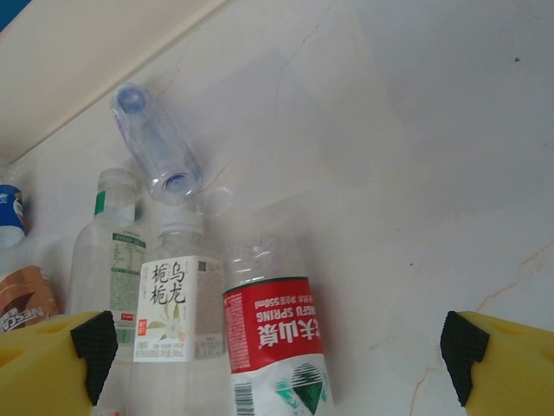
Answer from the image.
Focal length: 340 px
Estimate the distance that separates point (529, 152) and the white-label bottle at (178, 312). I need it in m.
=> Around 0.271 meters
closer one? point (260, 118) / the white-label bottle at (178, 312)
=> The white-label bottle at (178, 312)
Point (307, 302) from point (434, 98), distance (m)?
=> Around 0.181 meters
In the actual world, point (260, 118) is how far from point (412, 155) (m)?
=> Around 0.155 meters
i need the depth for point (307, 302)
I need it in m.
=> Around 0.233 meters
Is it the case that point (121, 13) is closer to the camera than point (412, 155)? Write 1 for yes and 0 for no.
=> 0
Which one is more in the foreground, point (407, 92) or point (529, 152)?
=> Point (529, 152)
How far is point (434, 98) from where the picture was taken (m)?
=> Around 0.259 meters
